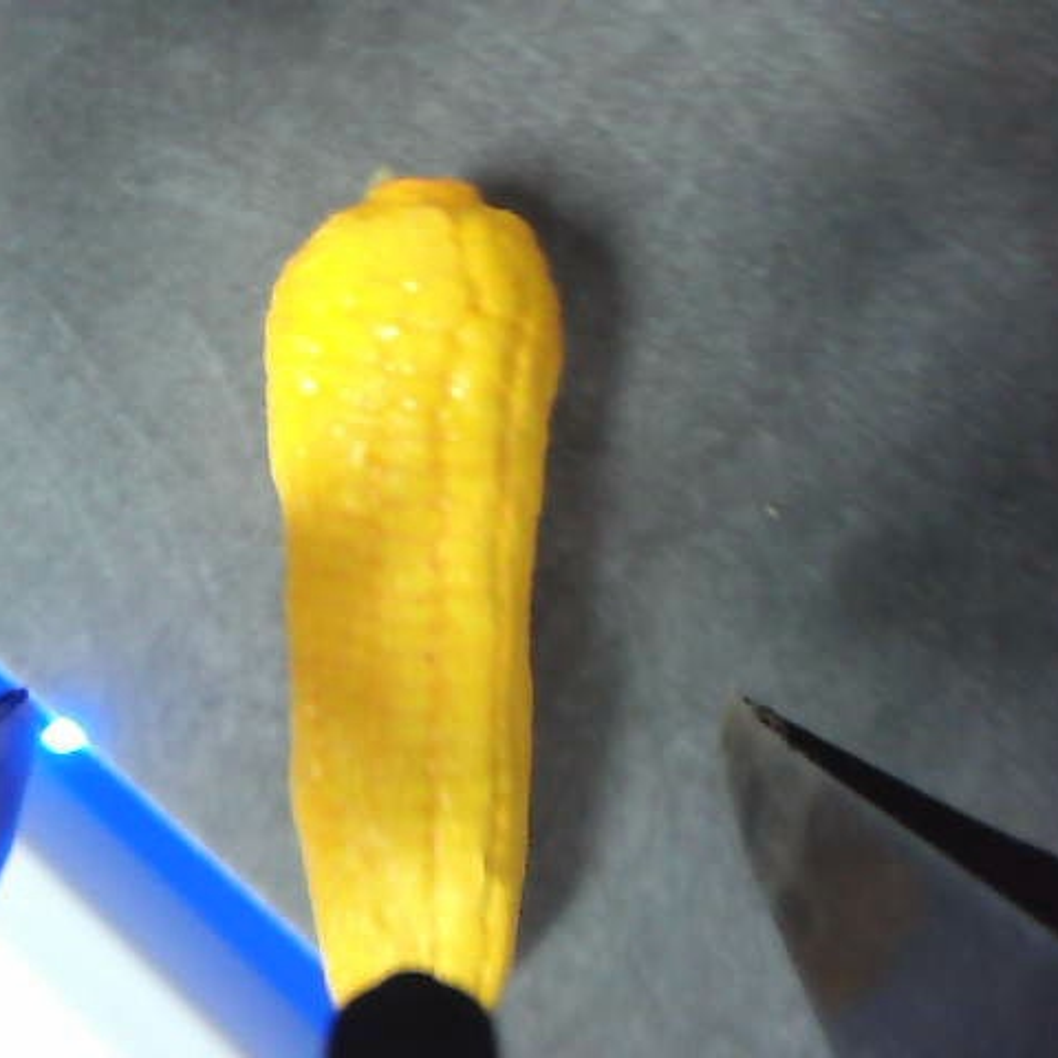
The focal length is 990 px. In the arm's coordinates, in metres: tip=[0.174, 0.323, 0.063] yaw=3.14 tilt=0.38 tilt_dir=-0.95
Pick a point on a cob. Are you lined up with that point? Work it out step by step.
Cob: pixel (413, 576)
Spot straight below the gripper: (426, 737)
Error right in the image ≈ -0.002 m
Error up in the image ≈ 0.022 m
Image right, in the arm's axes = (cos(yaw), sin(yaw)) = (cos(3.14), sin(3.14)) = (-1.000, 0.002)
Image up, in the arm's axes = (-sin(yaw), cos(yaw)) = (-0.002, -1.000)
Move = error right · image right + error up · image up = -0.002 · (-1.000, 0.002) + 0.022 · (-0.002, -1.000) = (0.002, -0.022) m
Goal = tip + move = (0.174, 0.323) + (0.002, -0.022) = (0.176, 0.301) m
Length of the move = √(0.002² + (-0.022)²) = 0.022 m
Lined up (within 0.02 m)? 0.022 ≥ 0.02, so no
